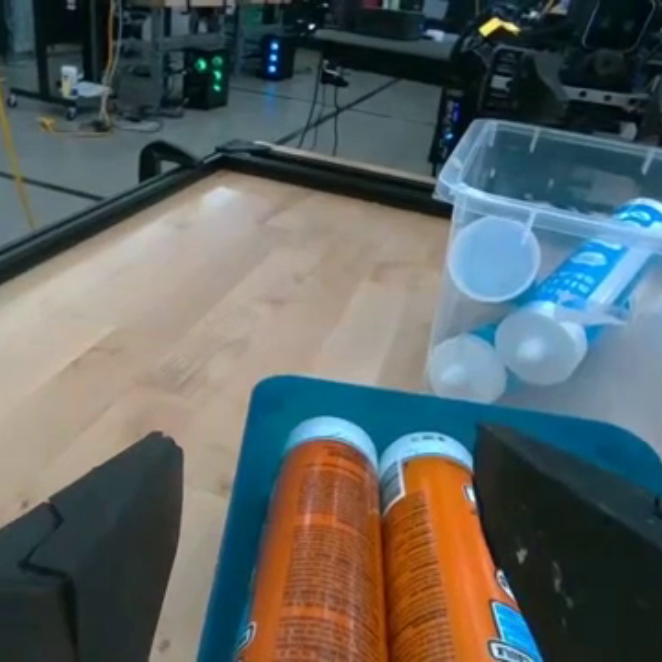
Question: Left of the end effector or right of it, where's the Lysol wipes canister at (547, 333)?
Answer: right

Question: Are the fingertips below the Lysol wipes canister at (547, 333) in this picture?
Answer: yes

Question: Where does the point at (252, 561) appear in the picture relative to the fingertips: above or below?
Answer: below

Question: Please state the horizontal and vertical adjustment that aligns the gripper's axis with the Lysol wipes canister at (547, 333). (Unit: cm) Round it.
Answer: 14 right / 5 down

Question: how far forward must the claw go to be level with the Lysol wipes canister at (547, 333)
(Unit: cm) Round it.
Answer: 21

